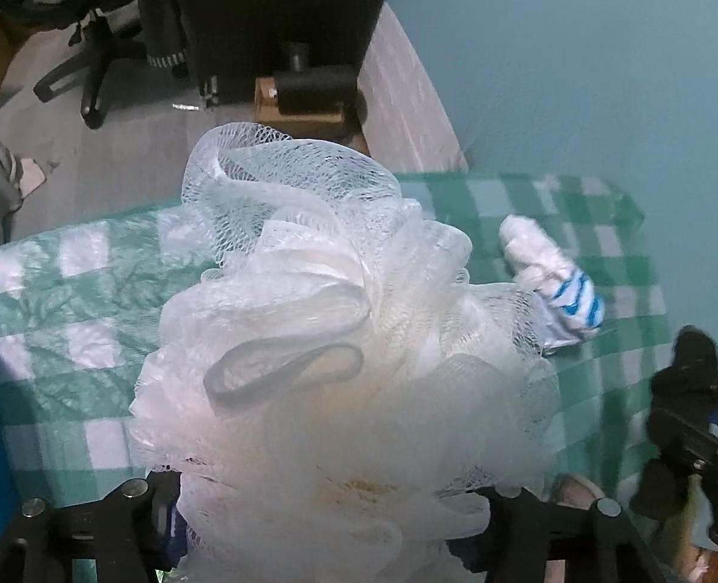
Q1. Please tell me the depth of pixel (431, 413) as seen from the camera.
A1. The camera is 8.5 centimeters from pixel (431, 413).

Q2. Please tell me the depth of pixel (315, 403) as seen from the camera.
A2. The camera is 8.4 centimeters from pixel (315, 403).

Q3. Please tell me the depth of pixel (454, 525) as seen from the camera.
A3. The camera is 6.9 centimeters from pixel (454, 525).

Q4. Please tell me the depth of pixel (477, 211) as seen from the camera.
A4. The camera is 25.3 centimeters from pixel (477, 211).

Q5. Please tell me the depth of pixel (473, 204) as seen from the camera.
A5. The camera is 25.4 centimeters from pixel (473, 204).

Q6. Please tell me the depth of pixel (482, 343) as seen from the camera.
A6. The camera is 9.5 centimeters from pixel (482, 343).

